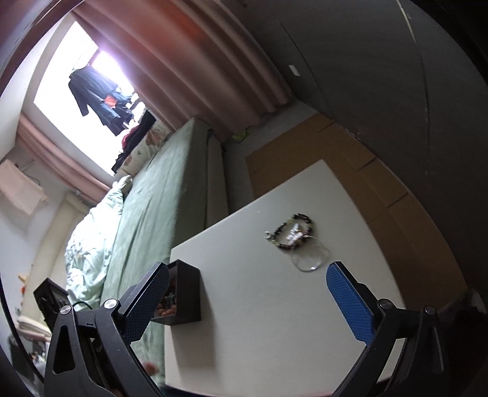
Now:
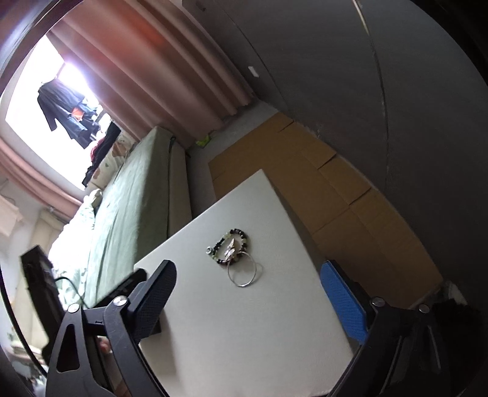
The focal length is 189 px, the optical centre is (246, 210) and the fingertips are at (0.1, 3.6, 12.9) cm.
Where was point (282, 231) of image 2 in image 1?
[350, 218]
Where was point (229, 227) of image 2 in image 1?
[292, 212]
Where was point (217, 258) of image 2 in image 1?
[278, 243]
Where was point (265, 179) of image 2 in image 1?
[328, 169]
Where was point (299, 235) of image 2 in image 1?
[367, 225]
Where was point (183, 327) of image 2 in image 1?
[229, 316]
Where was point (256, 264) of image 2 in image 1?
[323, 249]
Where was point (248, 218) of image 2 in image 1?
[313, 204]
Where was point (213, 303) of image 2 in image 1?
[270, 289]
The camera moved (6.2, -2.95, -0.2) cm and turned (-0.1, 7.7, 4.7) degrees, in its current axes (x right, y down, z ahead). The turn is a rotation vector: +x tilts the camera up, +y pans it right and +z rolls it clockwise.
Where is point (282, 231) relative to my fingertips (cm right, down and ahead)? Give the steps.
In image 1: (350, 218)
Lens distortion: too large to triangulate
Depth ~ 25.6 cm
Right of the camera ~ 5.0 cm
Down from the camera ~ 3.0 cm
Offset = (right, down, depth) - fingertips = (5.0, 3.0, 25.6) - (0.1, 3.6, 12.9) = (4.9, -0.6, 12.7) cm
Between the fingers? no
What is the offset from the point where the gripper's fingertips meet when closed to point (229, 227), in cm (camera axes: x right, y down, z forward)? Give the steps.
In image 1: (292, 212)
Lens distortion: small
With the camera's turn undone = (292, 212) rotated by (0.1, -7.7, -4.7) degrees = (266, 209)
Disparity in x = 266 - 229 = 37 px
Pixels from centre = 266 - 246 = 20 px
Depth = (focal length * move right - pixels from centre * move ahead) / disparity = (189 * 6.2 - 20 * (-0.2)) / 37 = (1171.8 - (-4)) / 37 = 1175.8 / 37 = 31.8 cm
Right of the camera = (x - centre x) * depth / focal length = (229 - 246) * 31.8 / 189 = -2.9 cm
Down from the camera = (y - centre y) * depth / focal length = (227 - 210) * 31.8 / 189 = 2.9 cm
Offset = (right, down, depth) - fingertips = (-2.9, 2.9, 31.8) - (0.1, 3.6, 12.9) = (-3.0, -0.7, 18.9) cm
Between the fingers? no
